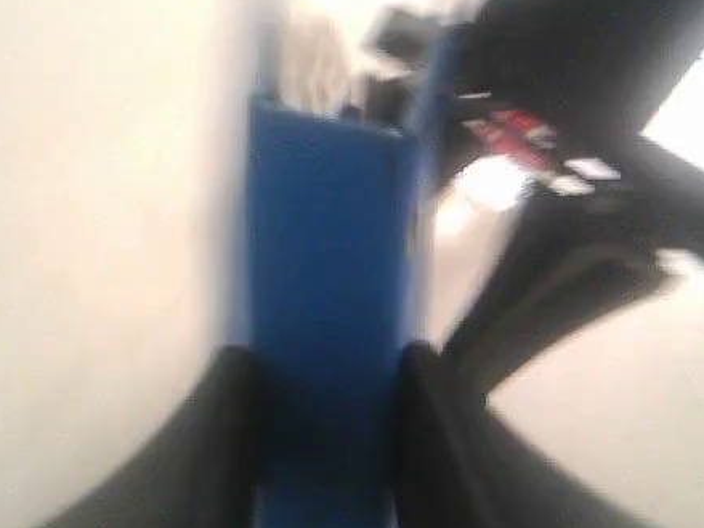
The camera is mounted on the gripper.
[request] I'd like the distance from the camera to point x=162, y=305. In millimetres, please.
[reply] I'd say 363 mm.
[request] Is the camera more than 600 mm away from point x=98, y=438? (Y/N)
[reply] N
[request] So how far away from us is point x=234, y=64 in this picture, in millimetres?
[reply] I'd estimate 502 mm.
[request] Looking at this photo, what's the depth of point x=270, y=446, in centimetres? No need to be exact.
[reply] 9 cm.
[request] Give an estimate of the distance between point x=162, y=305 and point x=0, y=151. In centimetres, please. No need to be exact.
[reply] 12 cm or so.
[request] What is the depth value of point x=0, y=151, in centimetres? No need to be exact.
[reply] It's 39 cm away.
